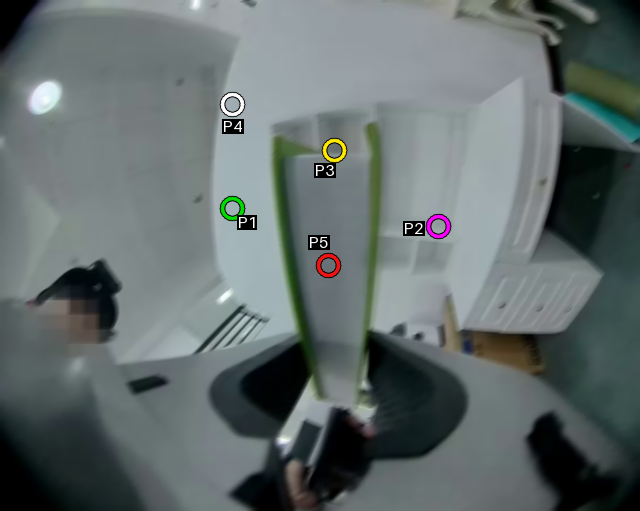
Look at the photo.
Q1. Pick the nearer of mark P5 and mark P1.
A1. It's mark P5.

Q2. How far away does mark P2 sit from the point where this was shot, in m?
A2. I'd estimate 0.95 m.

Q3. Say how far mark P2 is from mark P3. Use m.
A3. Around 0.87 m.

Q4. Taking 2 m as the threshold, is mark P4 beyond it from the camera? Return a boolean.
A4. False

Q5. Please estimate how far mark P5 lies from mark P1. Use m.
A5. Roughly 2.07 m in a straight line.

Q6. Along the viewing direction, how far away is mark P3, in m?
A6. Estimated at 1.04 m.

